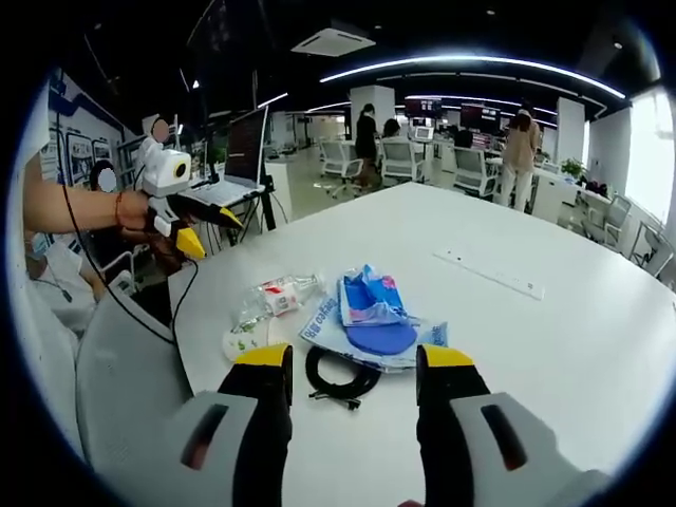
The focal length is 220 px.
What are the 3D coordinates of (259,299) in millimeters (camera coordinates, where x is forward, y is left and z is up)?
(370, 163, -95)

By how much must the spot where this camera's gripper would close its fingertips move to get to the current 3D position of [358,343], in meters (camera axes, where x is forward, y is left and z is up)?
(0.160, -0.001, -0.079)

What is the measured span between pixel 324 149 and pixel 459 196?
2780 mm

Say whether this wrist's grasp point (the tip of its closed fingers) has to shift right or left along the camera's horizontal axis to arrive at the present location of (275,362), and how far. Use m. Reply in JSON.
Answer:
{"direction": "left", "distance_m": 0.043}

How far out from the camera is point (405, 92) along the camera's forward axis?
479.4 cm

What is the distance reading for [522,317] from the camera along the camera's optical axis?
1.036 ft

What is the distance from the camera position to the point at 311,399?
23.7 centimetres

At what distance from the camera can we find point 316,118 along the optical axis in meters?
5.33

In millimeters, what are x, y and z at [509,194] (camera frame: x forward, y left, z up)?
(2183, -1972, 639)

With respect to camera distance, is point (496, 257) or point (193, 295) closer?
point (193, 295)

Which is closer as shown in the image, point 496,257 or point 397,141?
point 496,257

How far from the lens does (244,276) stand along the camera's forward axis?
0.48m

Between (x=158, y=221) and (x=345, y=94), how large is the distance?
20.944 ft

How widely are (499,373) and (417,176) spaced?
9.934 feet

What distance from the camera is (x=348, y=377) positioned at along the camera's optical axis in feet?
0.88

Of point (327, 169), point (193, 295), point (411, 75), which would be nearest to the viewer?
point (193, 295)

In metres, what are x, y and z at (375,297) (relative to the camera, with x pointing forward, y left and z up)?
(0.331, -0.039, -0.077)

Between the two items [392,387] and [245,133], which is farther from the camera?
[245,133]

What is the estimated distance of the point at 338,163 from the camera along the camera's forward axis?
319.9 cm

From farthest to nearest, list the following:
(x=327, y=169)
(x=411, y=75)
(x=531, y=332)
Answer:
(x=411, y=75) > (x=327, y=169) > (x=531, y=332)

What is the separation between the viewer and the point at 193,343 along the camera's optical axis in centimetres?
29.9

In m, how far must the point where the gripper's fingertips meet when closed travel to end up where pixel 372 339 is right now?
0.19

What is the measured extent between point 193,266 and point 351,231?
1.575 feet

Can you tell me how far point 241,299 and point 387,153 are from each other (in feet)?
9.31

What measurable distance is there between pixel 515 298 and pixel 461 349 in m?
0.20

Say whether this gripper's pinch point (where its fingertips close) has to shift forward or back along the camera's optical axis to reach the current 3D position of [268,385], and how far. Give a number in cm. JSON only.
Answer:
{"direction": "back", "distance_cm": 6.3}

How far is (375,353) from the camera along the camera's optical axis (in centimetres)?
27.7
